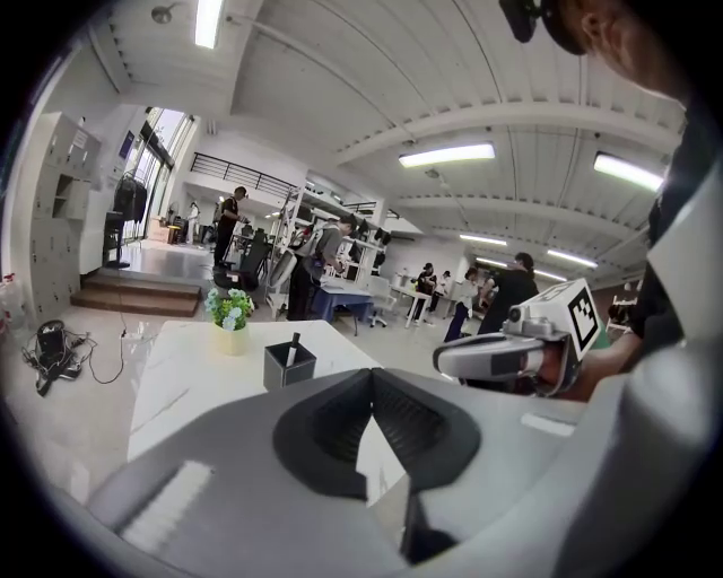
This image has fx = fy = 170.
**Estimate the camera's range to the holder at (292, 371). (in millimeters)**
That's 309 mm.

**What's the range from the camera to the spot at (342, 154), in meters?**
2.516 m, roughly.

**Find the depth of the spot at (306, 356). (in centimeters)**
About 37.9 cm from the camera.

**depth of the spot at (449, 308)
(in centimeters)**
The depth is 528.7 cm.

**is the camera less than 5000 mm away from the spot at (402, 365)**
Yes

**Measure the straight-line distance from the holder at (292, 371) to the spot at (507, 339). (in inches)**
Looks like 14.2 in.

